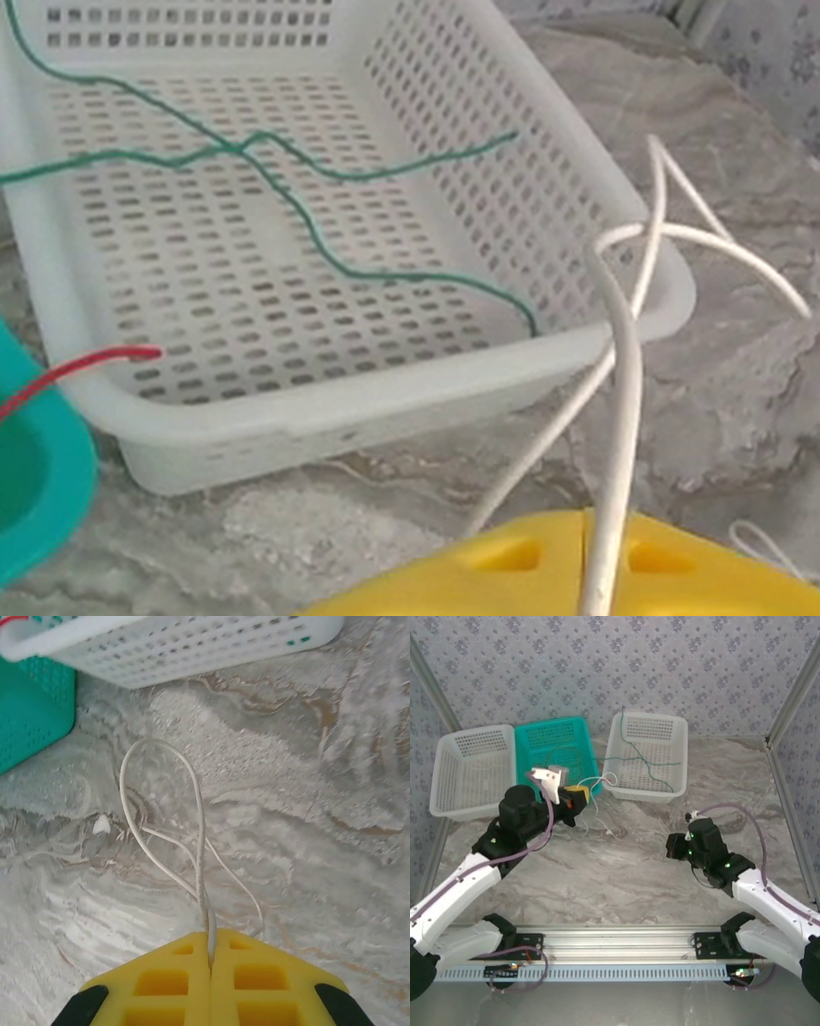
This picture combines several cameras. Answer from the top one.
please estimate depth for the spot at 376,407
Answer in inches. 13.7 in
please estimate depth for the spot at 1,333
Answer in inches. 12.9 in
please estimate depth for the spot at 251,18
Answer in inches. 23.7 in
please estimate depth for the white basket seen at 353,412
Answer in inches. 13.6 in
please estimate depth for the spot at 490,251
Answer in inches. 21.1 in
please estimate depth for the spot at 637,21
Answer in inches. 32.2 in
